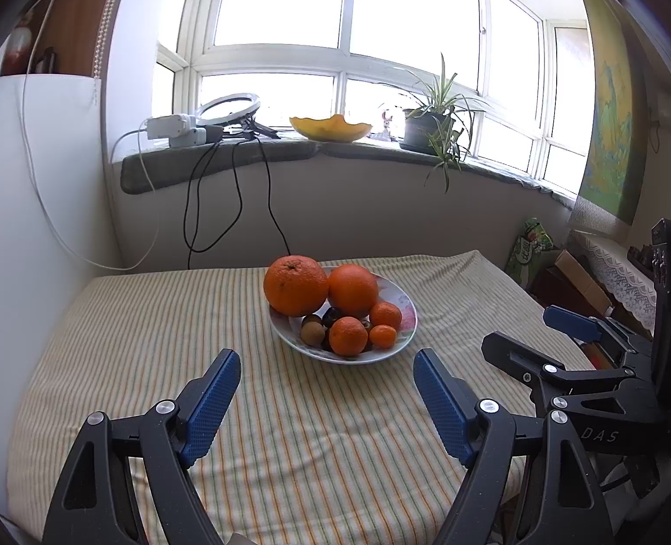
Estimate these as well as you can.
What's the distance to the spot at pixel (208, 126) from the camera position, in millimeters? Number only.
476
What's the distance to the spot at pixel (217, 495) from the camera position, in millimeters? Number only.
138
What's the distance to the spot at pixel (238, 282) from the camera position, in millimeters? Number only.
392
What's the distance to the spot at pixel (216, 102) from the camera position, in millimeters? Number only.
789
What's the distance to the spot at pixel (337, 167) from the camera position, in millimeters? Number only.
531
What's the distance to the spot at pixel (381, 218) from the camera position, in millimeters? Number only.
621
